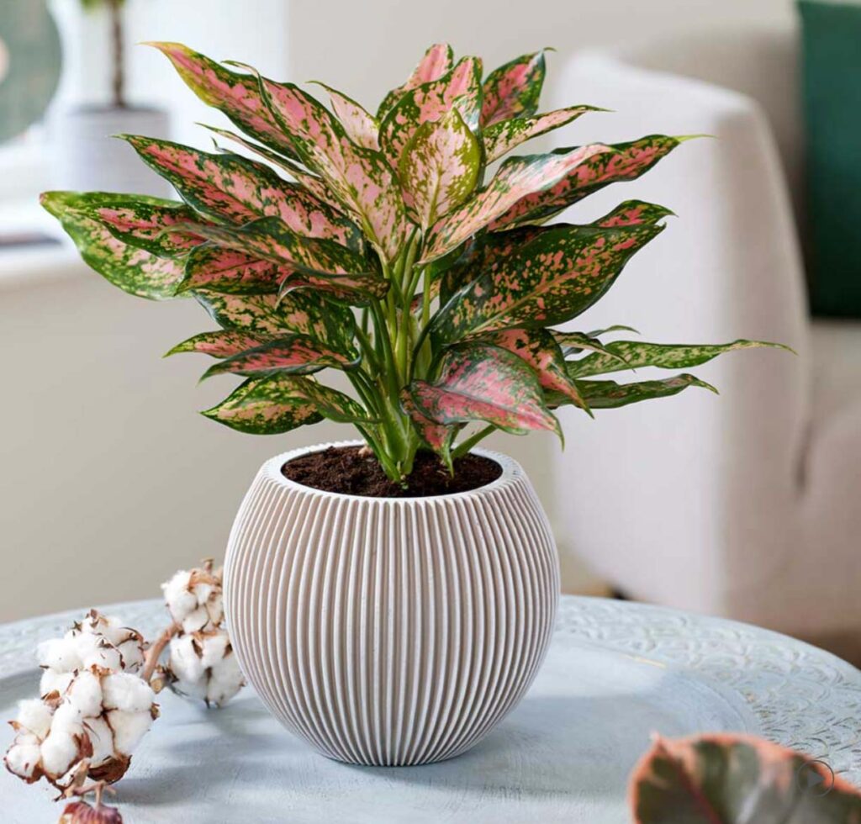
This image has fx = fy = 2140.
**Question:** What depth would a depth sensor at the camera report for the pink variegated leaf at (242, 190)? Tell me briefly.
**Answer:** About 1.25 meters.

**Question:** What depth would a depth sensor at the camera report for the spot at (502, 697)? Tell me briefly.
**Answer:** About 1.30 meters.

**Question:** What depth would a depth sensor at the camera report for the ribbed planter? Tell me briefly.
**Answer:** About 1.24 meters.

